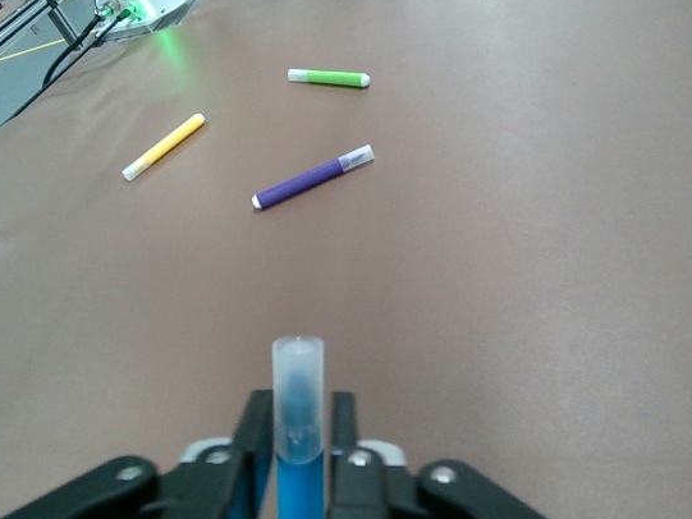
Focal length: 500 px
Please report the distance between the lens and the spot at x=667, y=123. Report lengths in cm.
Approximately 42.2 centimetres.
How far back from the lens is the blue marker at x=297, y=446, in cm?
Approximately 14.7 centimetres.
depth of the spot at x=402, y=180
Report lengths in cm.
Approximately 47.0 centimetres.
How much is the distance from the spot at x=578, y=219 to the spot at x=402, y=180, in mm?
Approximately 160 millimetres.
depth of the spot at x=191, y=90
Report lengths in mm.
Approximately 749 millimetres.
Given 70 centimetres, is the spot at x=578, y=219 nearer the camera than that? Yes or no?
Yes.
